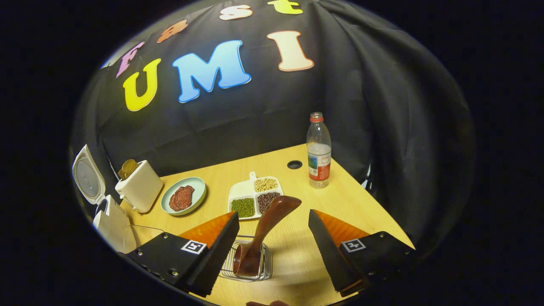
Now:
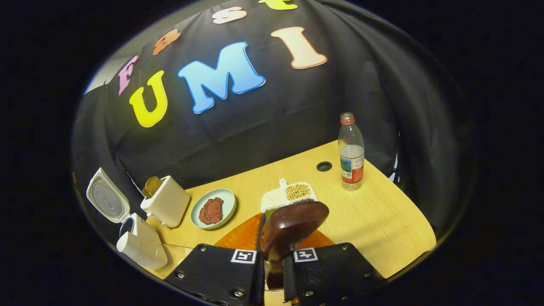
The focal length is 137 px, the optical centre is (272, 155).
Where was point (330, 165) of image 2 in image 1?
[300, 164]
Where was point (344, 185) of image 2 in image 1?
[310, 183]
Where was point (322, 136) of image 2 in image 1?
[297, 137]
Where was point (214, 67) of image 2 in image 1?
[207, 61]
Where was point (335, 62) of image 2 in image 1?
[321, 68]
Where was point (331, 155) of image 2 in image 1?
[303, 155]
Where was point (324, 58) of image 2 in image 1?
[311, 63]
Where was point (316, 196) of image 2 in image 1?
[283, 190]
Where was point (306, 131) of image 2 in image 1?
[282, 131]
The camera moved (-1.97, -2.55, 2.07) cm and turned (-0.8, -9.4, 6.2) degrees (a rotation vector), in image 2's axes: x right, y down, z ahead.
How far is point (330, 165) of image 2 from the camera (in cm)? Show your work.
Match in image 1: (300, 164)
Lens distortion: small
Without the rotation = (300, 164) rotated by (0.8, 9.4, -6.2) degrees = (325, 158)
Shift in y = 158 - 165 = -7 px, too small to triangulate
Estimated depth: about 43.6 cm
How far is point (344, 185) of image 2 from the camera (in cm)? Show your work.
Match in image 1: (310, 183)
Lens distortion: too large to triangulate
Estimated depth: about 31.9 cm
